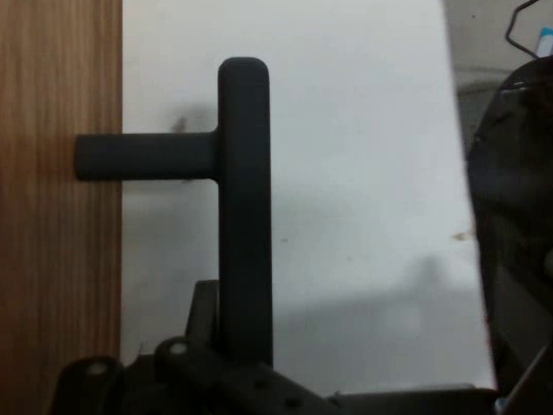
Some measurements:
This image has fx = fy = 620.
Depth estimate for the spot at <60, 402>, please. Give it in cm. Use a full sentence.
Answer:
The distance from the camera to the spot at <60, 402> is 11.2 cm.
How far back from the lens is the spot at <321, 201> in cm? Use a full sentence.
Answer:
Looking through the camera, the spot at <321, 201> is about 23.6 cm away.
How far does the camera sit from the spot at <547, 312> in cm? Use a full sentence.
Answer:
From the look of it, the spot at <547, 312> is 14.9 cm from the camera.
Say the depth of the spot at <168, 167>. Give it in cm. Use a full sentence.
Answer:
In this image, the depth of the spot at <168, 167> is roughly 16.5 cm.
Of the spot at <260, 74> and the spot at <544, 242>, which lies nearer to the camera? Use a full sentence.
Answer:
Comparing how far the spot at <260, 74> and the spot at <544, 242> are from the camera, the nearer is the spot at <260, 74>.
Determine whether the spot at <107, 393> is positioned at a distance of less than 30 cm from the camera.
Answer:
yes
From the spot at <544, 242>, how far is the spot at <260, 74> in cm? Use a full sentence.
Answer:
Between the spot at <544, 242> and the spot at <260, 74>, the distance is 55.0 cm.
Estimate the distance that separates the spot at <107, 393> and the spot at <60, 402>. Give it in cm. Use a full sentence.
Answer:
The segment joining the spot at <107, 393> and the spot at <60, 402> has a length of 0.8 cm.
